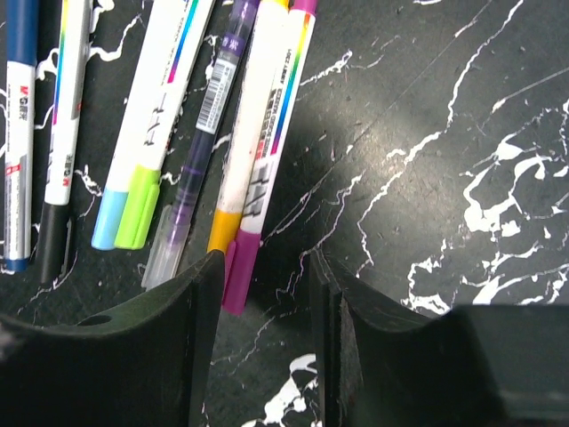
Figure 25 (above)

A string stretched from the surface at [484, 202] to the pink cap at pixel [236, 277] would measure 11.4 cm.
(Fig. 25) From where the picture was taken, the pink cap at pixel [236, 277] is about 16.1 cm away.
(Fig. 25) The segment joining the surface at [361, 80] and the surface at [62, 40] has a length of 13.0 cm.
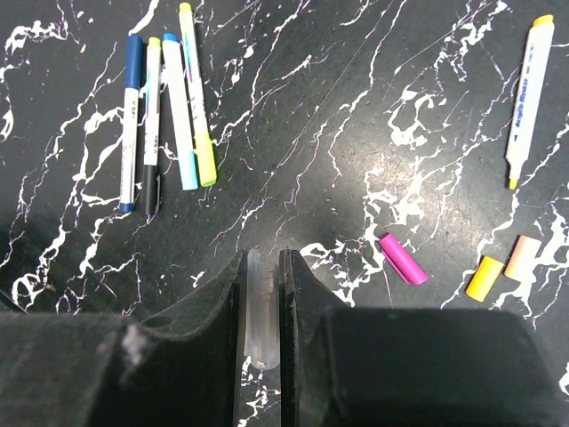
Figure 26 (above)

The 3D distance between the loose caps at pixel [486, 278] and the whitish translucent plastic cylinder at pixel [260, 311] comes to 18.6 cm.
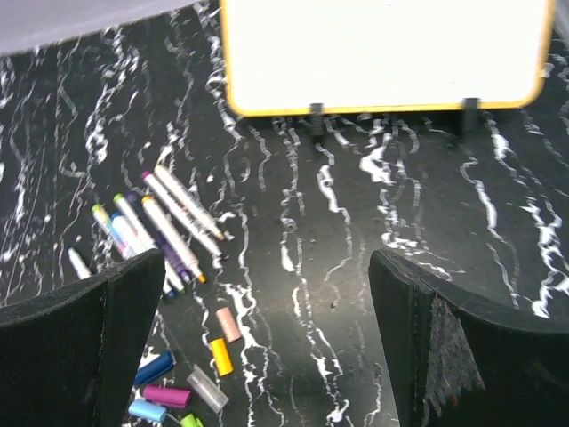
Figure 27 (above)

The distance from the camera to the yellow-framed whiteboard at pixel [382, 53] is 32.9 cm.
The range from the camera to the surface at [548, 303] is 29.9 cm.
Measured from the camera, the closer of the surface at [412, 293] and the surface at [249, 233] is the surface at [412, 293].
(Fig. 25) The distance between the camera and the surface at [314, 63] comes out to 14.8 cm.
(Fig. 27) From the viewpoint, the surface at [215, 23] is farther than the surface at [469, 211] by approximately 11.2 cm.
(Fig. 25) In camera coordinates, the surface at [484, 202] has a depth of 15.1 cm.
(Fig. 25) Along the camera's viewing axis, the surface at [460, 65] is 14.2 cm out.
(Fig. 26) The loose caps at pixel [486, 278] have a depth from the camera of 24.1 cm.
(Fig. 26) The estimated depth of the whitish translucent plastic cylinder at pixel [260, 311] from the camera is 13.0 cm.
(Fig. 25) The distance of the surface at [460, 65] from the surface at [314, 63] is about 6.0 cm.
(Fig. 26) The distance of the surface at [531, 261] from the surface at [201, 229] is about 24.2 cm.
